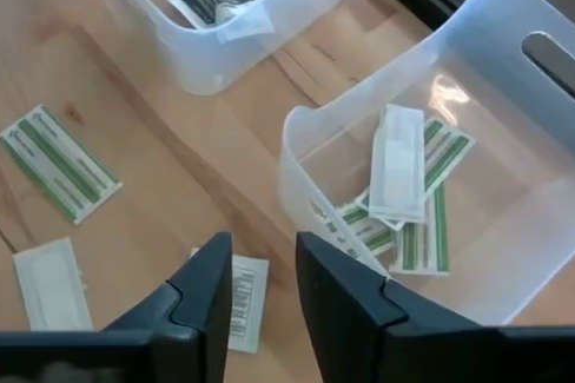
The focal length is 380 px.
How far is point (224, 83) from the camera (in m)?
0.281
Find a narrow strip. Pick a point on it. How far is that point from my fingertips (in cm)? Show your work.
Where the fingertips would meet: at (272, 252), depth: about 10.9 cm
Narrow strip: at (244, 302), depth: about 24.0 cm
Ahead = object depth - fingertip depth = 24.0 - 10.9 = 13.1 cm
Right of the fingertips: about -0.5 cm
Down from the fingertips: about 5.3 cm
Total distance = sqrt(ahead^2 + right^2 + down^2) = sqrt(13.1^2 + (-0.5)^2 + 5.3^2) = 14.1 cm
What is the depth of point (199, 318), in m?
0.061
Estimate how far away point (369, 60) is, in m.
0.307
